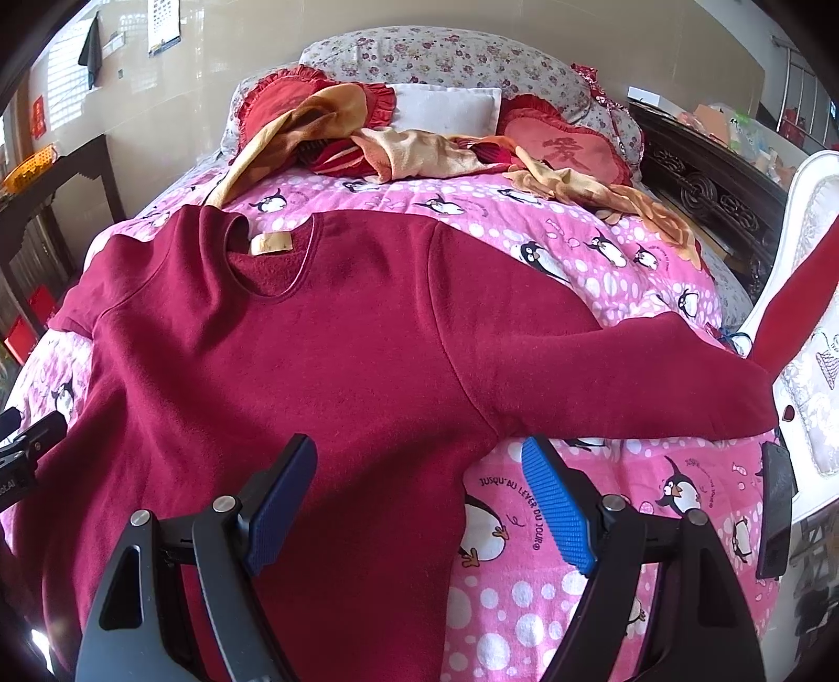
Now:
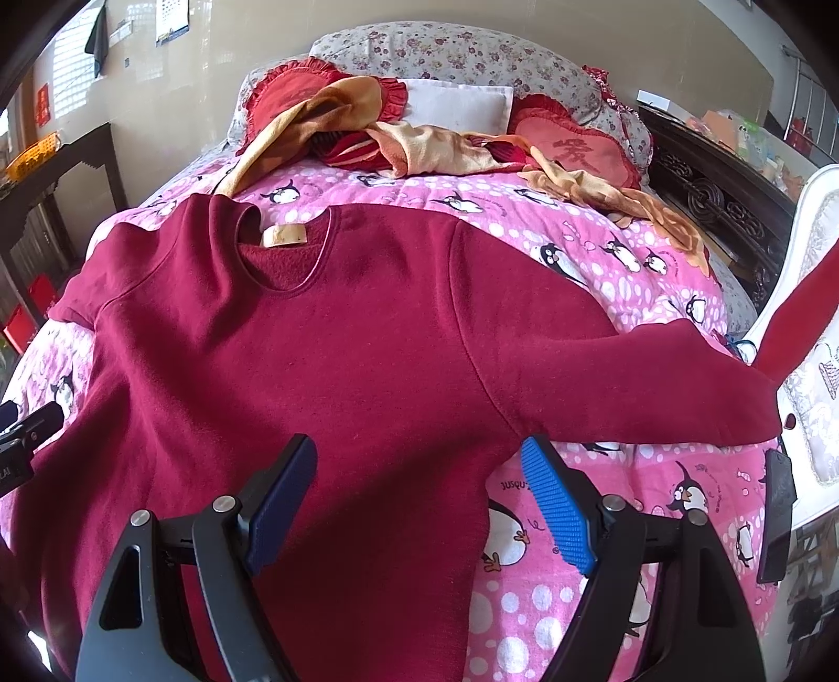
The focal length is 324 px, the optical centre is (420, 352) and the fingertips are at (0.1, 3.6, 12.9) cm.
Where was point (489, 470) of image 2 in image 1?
[466, 466]
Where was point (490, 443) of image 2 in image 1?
[467, 439]
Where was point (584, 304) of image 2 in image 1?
[565, 300]
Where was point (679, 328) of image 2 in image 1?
[666, 321]
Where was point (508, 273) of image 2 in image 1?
[488, 271]
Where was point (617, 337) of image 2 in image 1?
[601, 331]
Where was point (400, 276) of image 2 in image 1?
[382, 278]
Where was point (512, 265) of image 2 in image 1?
[491, 264]
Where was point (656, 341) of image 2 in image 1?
[643, 335]
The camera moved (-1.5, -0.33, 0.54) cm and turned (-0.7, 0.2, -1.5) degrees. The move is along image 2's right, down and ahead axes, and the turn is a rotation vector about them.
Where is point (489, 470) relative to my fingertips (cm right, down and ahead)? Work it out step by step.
In image 1: (466, 466)
Lens distortion: too large to triangulate
Depth ≈ 17.2 cm
Right of the camera ≈ 3.9 cm
Down from the camera ≈ 6.7 cm
From the fingertips = (right, down, depth) - fingertips = (3.9, 6.7, 17.2) - (0.1, 3.6, 12.9) = (3.8, 3.1, 4.3) cm
If I closed now, would that point be between the fingertips? no
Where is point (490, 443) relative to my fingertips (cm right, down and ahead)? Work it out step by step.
In image 1: (467, 439)
Lens distortion: small
With the camera's turn undone = (467, 439) rotated by (0.7, -0.2, 1.5) degrees = (463, 436)
Disparity in x = 463 - 490 = -27 px
Pixels from centre = 463 - 420 = 43 px
Depth = (focal length × move right - pixels from centre × move ahead) / disparity = (324 × (-1.5) - 43 × 0.54) / (-27) = (-486 - 23.22) / (-27) = -509.22 / (-27) = 18.9 cm
Right of the camera ≈ 4.3 cm
Down from the camera ≈ 5.6 cm
From the fingertips = (right, down, depth) - fingertips = (4.3, 5.6, 18.9) - (0.1, 3.6, 12.9) = (4.2, 2.0, 6.0) cm
If I closed now, would that point be between the fingertips? no
